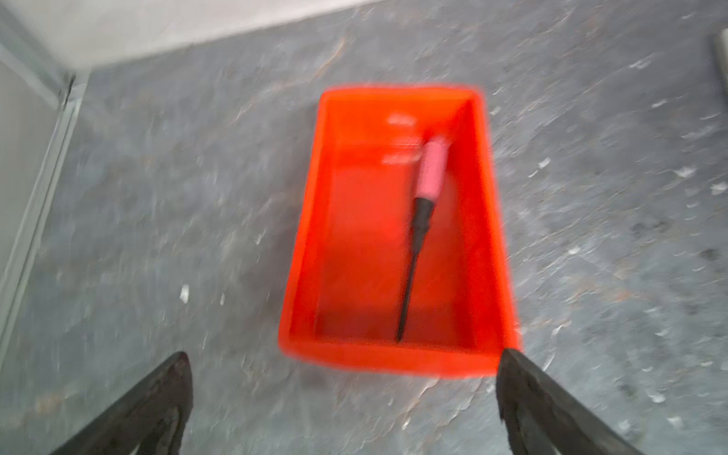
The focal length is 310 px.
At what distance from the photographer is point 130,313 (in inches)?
10.05

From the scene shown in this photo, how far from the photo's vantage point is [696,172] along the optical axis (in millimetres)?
282

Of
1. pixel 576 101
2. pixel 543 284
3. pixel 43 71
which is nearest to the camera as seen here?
pixel 543 284

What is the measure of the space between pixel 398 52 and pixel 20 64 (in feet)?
1.54

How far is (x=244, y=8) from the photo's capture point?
38.5cm

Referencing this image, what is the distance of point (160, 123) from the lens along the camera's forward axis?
34.0 cm

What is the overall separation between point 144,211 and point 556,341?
0.37 meters

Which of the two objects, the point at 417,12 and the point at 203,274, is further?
the point at 417,12

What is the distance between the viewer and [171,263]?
27.1 cm

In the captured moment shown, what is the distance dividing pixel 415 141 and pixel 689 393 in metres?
0.25

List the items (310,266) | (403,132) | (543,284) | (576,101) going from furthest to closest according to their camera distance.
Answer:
(576,101) > (403,132) > (543,284) > (310,266)

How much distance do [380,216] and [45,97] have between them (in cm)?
47.7

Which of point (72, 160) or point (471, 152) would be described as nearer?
point (471, 152)

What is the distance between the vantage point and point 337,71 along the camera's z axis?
35.9 centimetres

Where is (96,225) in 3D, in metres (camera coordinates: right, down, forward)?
(-0.266, -0.003, 0.291)

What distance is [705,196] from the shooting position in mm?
273

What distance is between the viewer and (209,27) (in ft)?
1.29

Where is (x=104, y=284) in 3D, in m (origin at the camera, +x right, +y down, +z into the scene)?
(-0.233, 0.047, 0.267)

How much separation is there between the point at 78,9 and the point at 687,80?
685 millimetres

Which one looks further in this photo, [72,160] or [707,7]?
[707,7]

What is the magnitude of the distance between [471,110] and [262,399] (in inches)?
10.21

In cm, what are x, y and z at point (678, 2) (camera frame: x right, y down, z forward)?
(37.5, -25.2, 37.3)

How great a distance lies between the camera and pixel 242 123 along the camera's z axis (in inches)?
13.08
